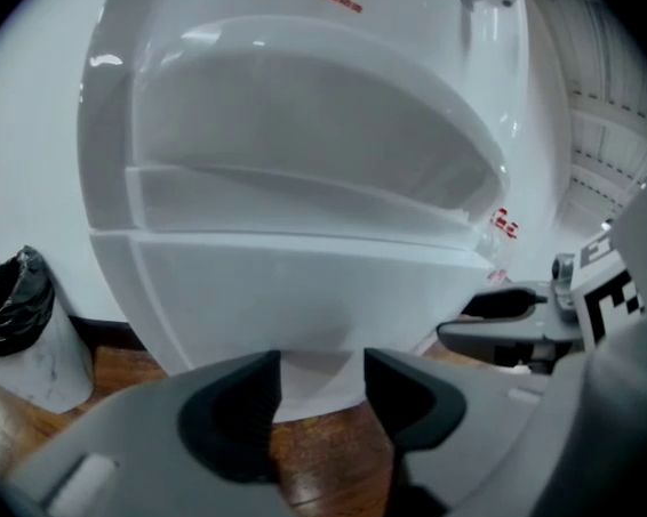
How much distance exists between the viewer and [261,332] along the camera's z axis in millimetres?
86

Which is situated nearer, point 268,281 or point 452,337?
point 268,281

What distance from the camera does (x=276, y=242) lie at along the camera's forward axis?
67 mm

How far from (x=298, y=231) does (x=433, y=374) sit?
0.079 m

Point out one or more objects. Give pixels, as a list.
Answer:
- cabinet door (318, 297)

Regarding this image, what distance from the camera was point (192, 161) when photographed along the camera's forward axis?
4.4cm

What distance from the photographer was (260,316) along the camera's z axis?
80 mm

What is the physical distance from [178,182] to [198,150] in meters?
0.013

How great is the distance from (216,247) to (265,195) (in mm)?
27

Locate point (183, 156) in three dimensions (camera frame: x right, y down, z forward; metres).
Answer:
(-0.045, -0.034, 0.042)

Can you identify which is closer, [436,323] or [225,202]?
[225,202]

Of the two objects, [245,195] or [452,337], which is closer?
[245,195]

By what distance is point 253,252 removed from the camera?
2.55 inches

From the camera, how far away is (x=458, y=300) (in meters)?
0.144

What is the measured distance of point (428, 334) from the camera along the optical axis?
0.148 meters

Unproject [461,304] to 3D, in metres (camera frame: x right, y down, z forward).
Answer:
(0.142, 0.045, 0.150)

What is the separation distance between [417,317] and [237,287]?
0.437 feet

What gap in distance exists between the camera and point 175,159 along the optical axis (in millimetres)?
41
